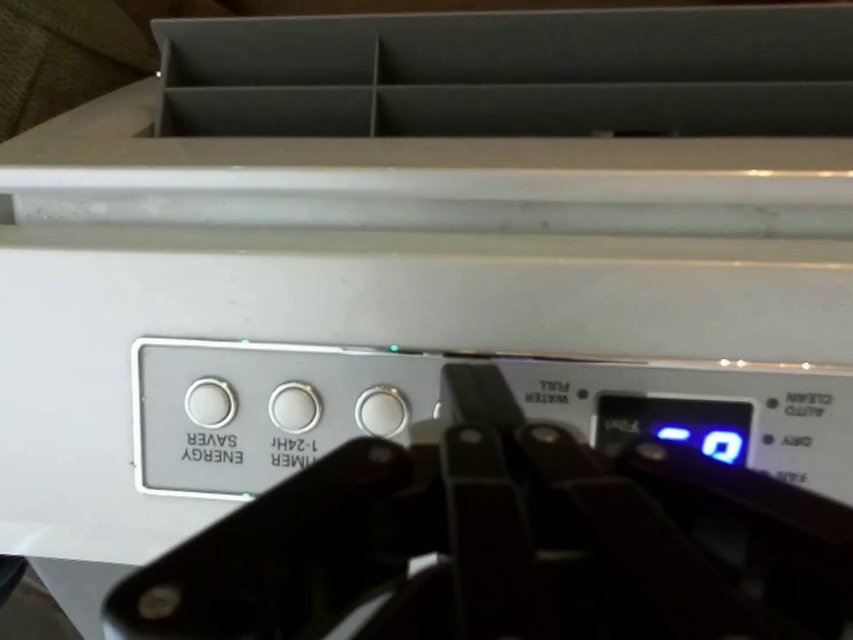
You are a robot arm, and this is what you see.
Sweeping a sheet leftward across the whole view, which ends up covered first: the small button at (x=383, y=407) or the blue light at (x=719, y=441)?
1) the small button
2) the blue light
2
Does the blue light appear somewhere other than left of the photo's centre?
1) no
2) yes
2
